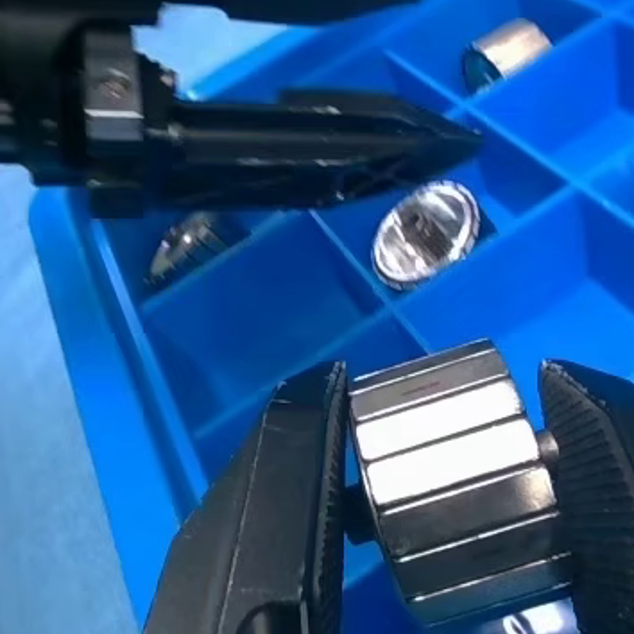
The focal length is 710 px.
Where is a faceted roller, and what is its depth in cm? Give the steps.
Location: (452, 475)
Opposite edges: (431, 355), (494, 605)
Size in pixels = sqrt((494 - 431)**2 + (605 - 355)**2) = 258 px
Physical size ~ 3.5 cm
Depth = focal length * physical size / size in pixels = 710 * 3.5 / 258 = 9.6 cm
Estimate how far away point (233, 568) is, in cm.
6.4
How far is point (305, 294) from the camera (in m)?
0.212
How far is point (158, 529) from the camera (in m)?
0.130
